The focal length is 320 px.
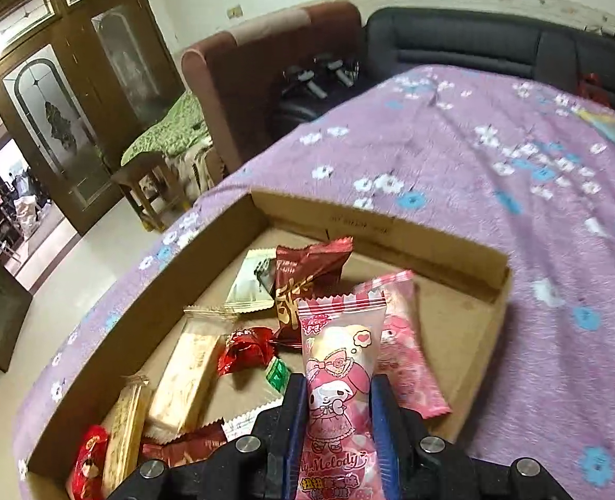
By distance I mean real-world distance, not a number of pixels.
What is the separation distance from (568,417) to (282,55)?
1.44 meters

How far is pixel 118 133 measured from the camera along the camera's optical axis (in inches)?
95.40

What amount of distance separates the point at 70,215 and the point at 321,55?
2415 mm

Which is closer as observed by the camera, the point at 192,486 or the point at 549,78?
the point at 192,486

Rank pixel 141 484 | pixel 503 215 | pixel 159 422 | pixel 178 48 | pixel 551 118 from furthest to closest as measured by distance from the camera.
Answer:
pixel 178 48, pixel 551 118, pixel 503 215, pixel 159 422, pixel 141 484

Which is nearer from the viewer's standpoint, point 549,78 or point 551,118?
point 551,118

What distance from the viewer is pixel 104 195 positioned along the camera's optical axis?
247.6 cm

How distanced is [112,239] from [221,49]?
168.1 cm

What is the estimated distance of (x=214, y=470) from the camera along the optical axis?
2.35 inches

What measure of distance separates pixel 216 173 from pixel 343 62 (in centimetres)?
80.0

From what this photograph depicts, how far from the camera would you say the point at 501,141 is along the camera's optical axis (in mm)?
291

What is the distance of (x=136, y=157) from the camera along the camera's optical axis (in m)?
1.70

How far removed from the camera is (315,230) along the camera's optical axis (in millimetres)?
236

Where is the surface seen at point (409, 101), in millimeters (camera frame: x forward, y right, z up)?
(405, 138, 217)

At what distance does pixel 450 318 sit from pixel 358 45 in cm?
163.0

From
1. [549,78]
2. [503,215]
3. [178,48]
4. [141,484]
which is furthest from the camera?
[178,48]

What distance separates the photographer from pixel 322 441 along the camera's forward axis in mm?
97

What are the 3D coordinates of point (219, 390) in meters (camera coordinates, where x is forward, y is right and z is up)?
(0.174, -0.055, -0.082)

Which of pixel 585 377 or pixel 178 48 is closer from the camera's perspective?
pixel 585 377

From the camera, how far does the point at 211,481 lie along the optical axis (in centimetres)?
5.5

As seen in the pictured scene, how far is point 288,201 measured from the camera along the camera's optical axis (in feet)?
0.78

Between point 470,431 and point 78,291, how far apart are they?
7.692 feet

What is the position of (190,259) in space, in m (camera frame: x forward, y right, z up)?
(0.234, -0.089, -0.005)
